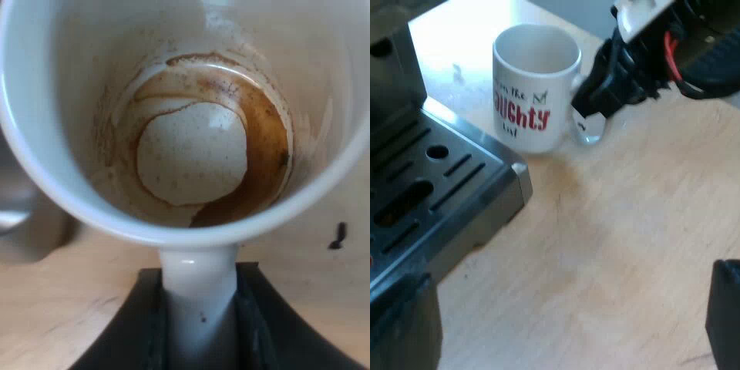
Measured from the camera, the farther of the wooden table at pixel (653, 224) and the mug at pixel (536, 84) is the wooden table.
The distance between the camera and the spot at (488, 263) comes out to 0.41 m.
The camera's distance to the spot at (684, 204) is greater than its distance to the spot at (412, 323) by 0.39 m.
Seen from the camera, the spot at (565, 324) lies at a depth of 0.39 m.
